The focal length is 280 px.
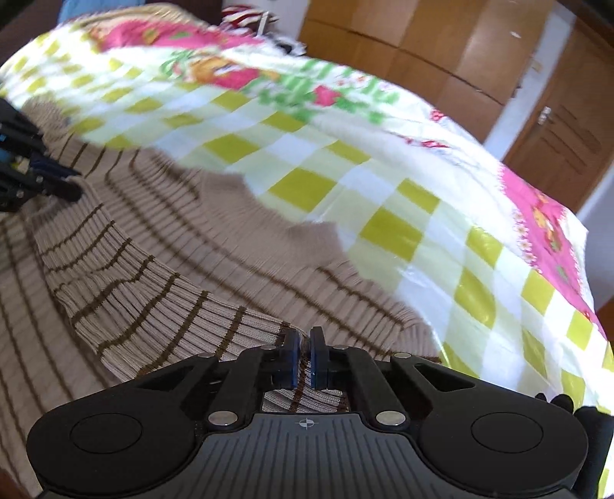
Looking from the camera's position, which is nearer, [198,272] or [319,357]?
[319,357]

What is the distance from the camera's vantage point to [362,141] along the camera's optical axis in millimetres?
384

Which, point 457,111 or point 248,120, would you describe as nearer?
point 248,120

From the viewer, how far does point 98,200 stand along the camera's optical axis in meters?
0.194

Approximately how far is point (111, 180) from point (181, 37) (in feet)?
2.994

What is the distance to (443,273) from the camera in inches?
10.21

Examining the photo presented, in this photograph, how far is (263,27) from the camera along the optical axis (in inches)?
44.75

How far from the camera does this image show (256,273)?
0.215m

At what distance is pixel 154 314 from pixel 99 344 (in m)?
0.040

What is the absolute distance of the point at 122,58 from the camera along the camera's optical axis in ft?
1.555

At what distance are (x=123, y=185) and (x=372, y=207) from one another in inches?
10.22

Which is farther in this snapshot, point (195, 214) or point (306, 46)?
point (306, 46)

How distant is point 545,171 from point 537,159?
135mm

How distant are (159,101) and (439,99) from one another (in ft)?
6.094

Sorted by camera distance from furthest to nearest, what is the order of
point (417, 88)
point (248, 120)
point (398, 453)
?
point (417, 88) > point (248, 120) > point (398, 453)

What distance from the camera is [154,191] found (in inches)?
9.49

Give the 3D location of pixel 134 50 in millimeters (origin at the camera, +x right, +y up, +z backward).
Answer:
(-463, 568, -487)

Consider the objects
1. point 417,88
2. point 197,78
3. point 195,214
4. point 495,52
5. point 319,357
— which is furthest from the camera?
point 417,88

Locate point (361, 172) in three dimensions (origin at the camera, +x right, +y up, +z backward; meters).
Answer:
(0.064, 0.112, -0.335)

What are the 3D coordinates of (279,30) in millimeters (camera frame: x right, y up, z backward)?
(-213, 1694, -1554)

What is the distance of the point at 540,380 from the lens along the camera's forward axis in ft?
0.691

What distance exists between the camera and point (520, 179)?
24.57 inches

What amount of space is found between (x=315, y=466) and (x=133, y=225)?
0.239 metres
